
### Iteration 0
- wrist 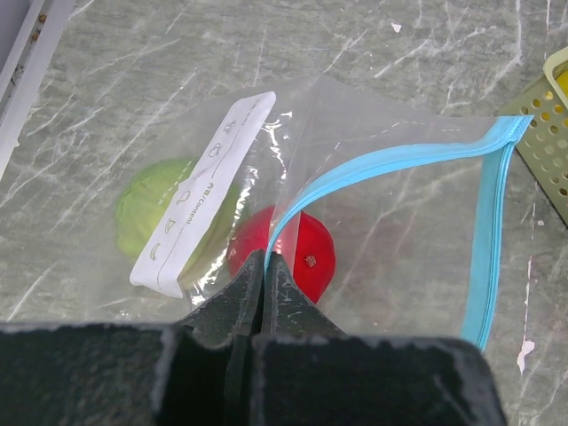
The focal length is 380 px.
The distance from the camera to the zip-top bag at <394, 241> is 36.8 centimeters.

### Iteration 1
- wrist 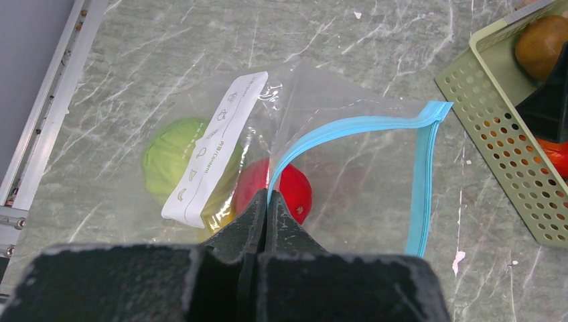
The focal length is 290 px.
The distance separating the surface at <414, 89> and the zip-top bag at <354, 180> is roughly 16.2 centimeters.

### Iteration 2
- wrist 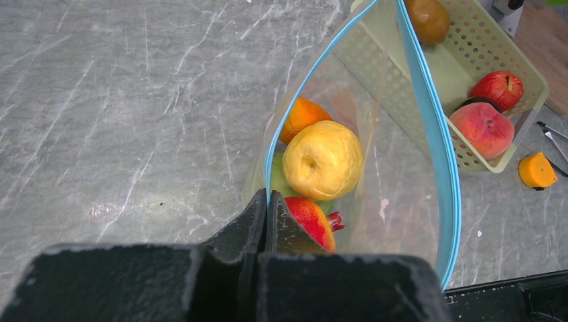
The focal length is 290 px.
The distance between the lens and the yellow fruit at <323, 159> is 23.4 centimeters.
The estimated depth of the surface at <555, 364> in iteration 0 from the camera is 36.4 centimeters.
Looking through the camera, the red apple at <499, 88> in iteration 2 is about 44.4 centimeters away.
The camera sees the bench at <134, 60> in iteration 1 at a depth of 35.3 centimeters.
